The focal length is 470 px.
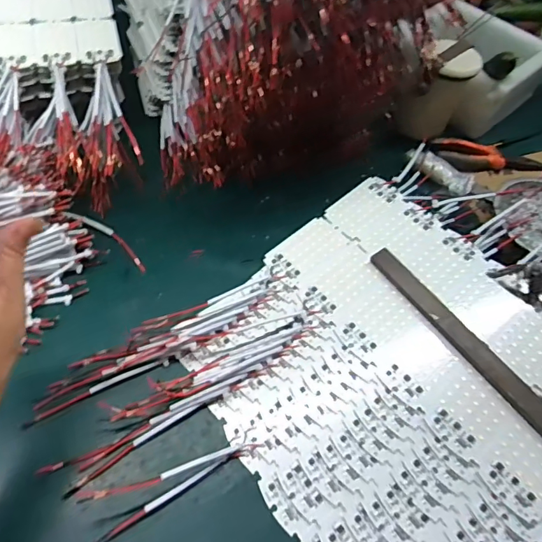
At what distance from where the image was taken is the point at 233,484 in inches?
16.26

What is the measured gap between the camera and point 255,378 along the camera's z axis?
455 millimetres

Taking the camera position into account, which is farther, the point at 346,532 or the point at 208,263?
the point at 208,263

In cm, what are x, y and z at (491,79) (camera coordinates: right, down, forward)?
(29.0, -25.8, 62.1)

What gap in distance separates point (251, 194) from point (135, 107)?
227 mm

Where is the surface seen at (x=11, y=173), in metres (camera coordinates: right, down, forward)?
(-0.266, -0.099, 0.438)

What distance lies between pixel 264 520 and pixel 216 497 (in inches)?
1.60

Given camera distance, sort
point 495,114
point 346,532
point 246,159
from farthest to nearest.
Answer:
point 495,114 > point 246,159 > point 346,532

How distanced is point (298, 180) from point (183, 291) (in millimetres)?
226

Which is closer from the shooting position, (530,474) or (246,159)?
(530,474)

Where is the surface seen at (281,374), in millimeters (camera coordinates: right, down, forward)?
(6, 91, 457)

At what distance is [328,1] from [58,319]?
1.300 ft

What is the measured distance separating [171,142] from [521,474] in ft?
1.603

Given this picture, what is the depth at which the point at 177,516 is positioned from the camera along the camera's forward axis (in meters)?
0.400

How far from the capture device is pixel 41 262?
1.539 ft

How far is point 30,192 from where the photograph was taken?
0.433m

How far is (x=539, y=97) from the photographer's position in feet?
2.537

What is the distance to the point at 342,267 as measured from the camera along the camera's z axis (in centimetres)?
50.3

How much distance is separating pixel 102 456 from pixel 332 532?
0.629 feet

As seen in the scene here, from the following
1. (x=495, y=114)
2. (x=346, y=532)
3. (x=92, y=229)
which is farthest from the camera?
(x=495, y=114)

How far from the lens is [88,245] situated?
48.1cm

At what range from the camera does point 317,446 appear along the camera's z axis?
43.2 centimetres

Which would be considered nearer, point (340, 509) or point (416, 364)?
point (340, 509)
